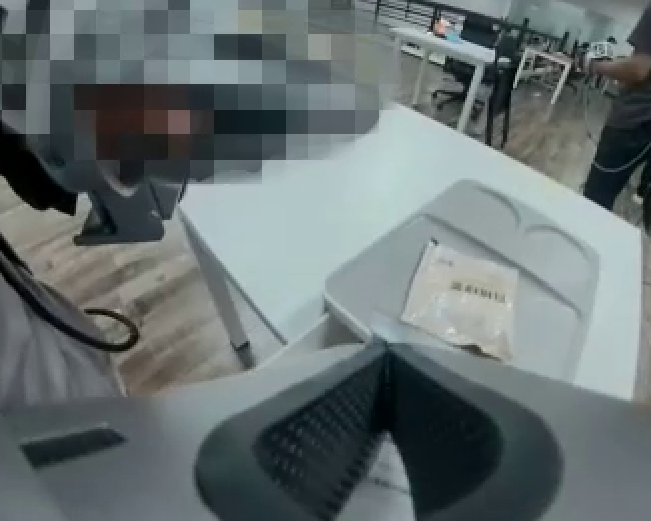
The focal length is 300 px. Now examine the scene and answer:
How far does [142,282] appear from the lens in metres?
1.222

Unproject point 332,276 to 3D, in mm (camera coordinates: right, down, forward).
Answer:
(5, 13, 238)

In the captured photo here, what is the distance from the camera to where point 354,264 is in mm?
248

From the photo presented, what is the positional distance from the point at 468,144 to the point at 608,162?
90.0cm

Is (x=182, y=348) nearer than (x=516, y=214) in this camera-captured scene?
No

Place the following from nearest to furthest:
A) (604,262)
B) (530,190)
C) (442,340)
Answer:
(442,340) < (604,262) < (530,190)

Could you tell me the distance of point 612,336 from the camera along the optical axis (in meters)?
0.278

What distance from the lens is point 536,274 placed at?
236 millimetres

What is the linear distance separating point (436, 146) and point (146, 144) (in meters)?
0.586

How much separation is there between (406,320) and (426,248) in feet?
0.243

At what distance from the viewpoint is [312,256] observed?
361 millimetres

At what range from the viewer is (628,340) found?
0.271m

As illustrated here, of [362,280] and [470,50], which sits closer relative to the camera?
[362,280]

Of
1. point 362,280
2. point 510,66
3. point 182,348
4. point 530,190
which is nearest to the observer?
point 362,280

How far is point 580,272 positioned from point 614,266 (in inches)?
9.16

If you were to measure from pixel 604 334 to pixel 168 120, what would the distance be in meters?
0.462

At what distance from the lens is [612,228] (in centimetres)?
41.0

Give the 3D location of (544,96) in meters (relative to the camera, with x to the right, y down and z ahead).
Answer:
(3.463, -2.552, 3.520)

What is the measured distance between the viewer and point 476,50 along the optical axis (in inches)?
66.90

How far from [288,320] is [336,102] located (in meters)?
0.230

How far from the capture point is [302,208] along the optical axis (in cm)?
41.7

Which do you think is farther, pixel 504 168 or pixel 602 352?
pixel 504 168

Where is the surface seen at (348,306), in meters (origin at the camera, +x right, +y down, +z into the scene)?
(0.016, 0.033, 0.221)
